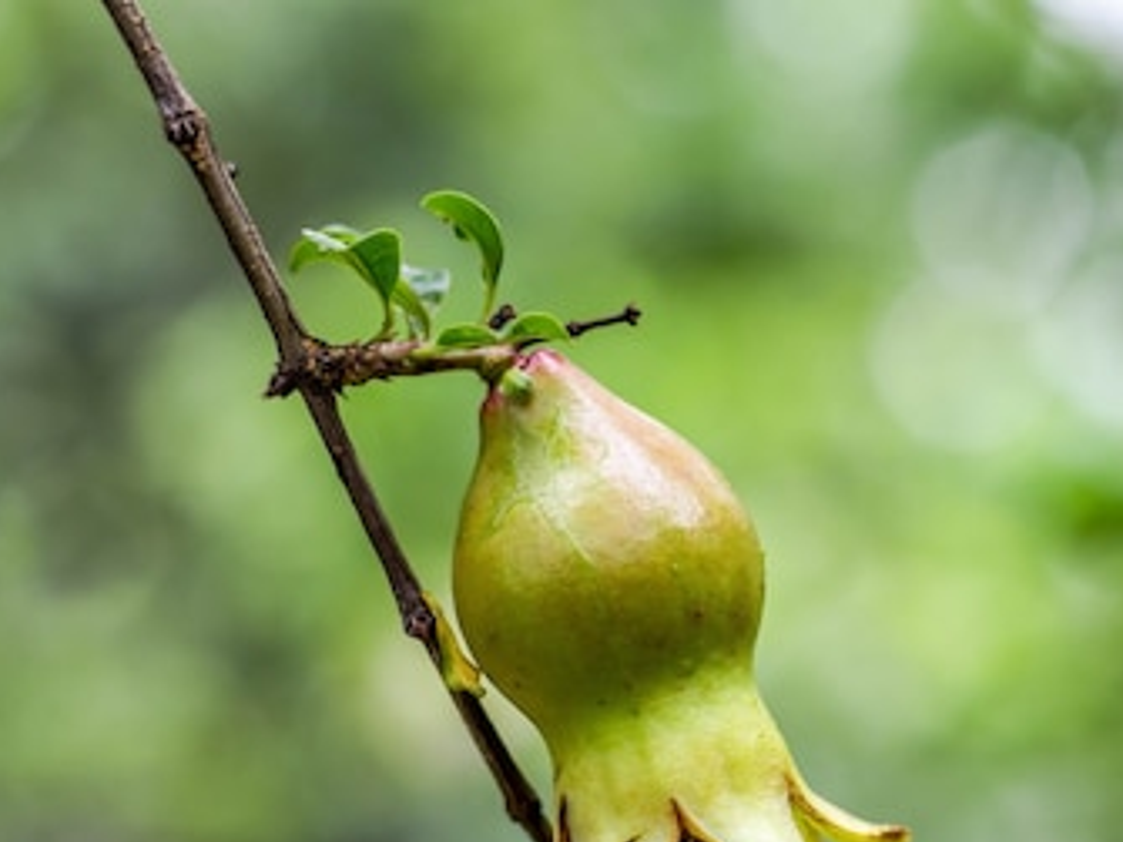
How far does the small leaf cluster at (430,286) extend at its longest in m?

approx. 0.018 m

What is the true 3D distance from the small leaf cluster at (430,286) to the young green pomegranate at (628,659) in m?

approx. 0.029 m

